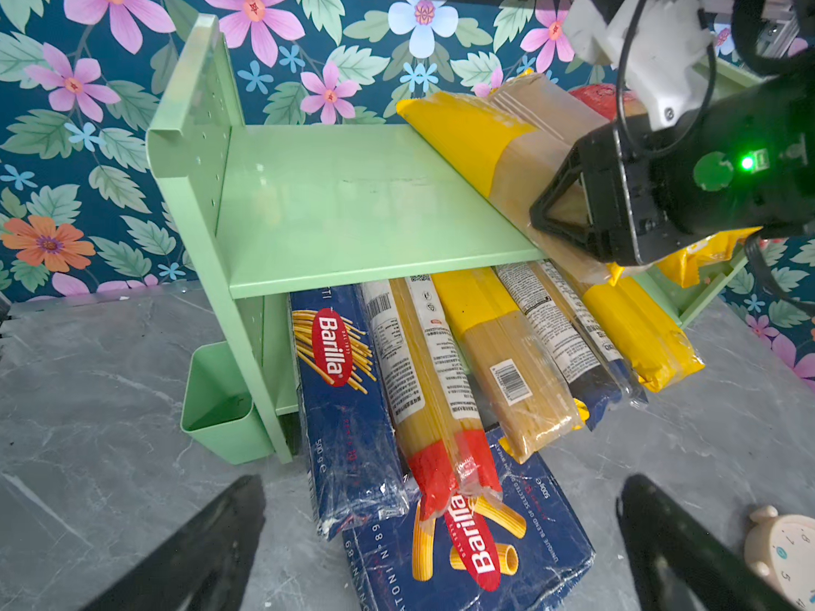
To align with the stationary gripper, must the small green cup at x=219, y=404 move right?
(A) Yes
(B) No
(A) Yes

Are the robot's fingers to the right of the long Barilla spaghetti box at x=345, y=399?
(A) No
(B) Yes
(B) Yes

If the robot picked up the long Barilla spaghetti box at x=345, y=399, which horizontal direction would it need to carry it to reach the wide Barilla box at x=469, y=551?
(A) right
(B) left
(A) right

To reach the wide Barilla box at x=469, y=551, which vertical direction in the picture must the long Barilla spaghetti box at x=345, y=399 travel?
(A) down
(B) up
(A) down

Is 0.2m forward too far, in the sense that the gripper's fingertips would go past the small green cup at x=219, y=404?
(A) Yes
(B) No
(B) No

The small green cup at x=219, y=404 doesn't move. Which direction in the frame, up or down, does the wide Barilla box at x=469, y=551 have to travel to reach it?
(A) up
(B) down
(A) up

